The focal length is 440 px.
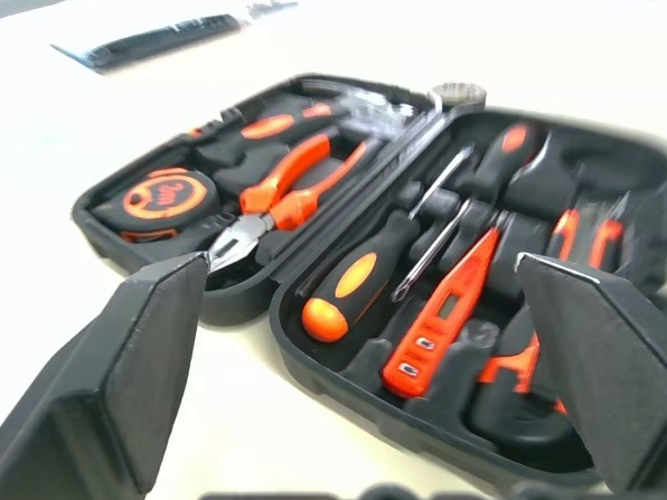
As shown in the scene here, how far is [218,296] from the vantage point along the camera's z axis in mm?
199

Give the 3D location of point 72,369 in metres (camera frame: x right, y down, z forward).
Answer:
(-0.036, 0.017, 0.061)

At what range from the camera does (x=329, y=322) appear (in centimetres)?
19.2

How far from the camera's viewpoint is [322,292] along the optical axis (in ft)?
0.665

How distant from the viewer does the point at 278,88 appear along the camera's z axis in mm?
359

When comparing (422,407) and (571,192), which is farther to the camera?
(571,192)

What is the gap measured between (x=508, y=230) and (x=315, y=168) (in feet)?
0.410

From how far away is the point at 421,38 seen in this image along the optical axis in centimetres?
51.7

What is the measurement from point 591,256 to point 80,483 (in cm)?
21.3

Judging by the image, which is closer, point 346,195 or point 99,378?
point 99,378

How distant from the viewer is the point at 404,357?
0.567ft

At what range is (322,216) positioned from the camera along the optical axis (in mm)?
231

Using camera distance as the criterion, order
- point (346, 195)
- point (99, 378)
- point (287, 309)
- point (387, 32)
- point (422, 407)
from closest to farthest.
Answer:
1. point (99, 378)
2. point (422, 407)
3. point (287, 309)
4. point (346, 195)
5. point (387, 32)

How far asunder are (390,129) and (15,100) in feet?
1.190

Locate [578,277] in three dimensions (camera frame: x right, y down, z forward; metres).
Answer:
(0.045, 0.005, 0.082)

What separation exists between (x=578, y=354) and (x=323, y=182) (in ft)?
0.636

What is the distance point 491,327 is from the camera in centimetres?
18.4

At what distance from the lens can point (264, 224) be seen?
0.236 meters

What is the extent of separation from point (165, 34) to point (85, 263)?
1.275 feet

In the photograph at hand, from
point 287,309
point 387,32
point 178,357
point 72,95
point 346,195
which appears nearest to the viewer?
point 178,357

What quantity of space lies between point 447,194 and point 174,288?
0.667 ft

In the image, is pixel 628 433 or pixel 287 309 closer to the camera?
pixel 628 433

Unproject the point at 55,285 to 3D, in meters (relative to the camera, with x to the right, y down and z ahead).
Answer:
(-0.148, 0.019, 0.234)
